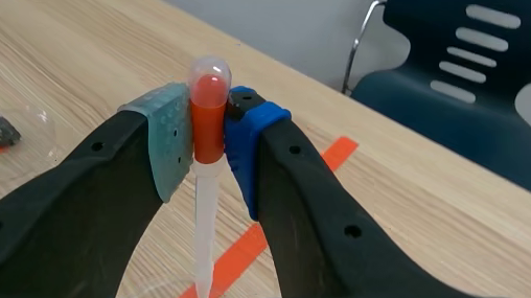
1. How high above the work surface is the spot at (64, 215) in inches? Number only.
8.5
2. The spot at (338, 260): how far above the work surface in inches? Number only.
8.7
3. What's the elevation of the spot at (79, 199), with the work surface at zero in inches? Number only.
8.4
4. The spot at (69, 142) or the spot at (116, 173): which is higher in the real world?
spot at (116, 173)
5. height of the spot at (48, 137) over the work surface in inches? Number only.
0.0
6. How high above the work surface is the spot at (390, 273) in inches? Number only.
8.8
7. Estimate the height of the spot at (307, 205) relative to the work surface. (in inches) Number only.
8.6
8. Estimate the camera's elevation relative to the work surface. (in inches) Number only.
10.8
